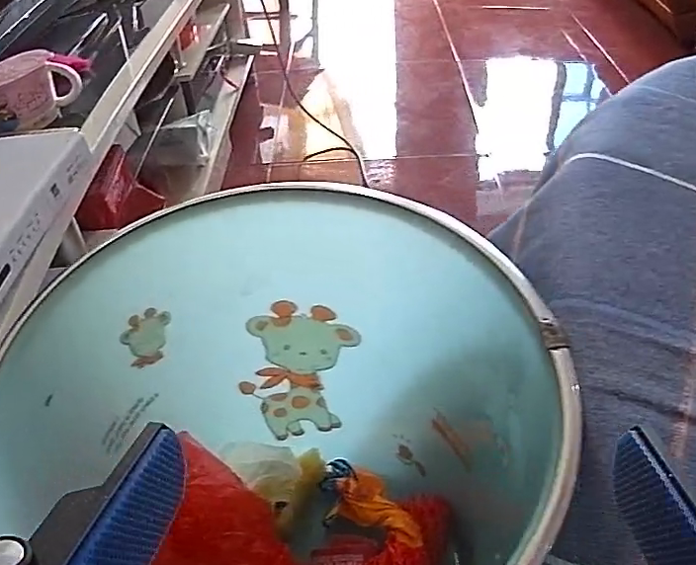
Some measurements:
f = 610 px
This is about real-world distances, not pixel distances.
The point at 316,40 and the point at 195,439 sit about 183 cm from each other.
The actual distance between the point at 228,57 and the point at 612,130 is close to 136 cm.
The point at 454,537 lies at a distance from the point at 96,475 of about 21 cm.
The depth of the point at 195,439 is 34 cm.
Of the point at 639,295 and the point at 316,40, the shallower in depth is the point at 639,295.
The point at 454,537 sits 34 cm from the camera.
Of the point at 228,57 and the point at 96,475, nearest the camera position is the point at 96,475.
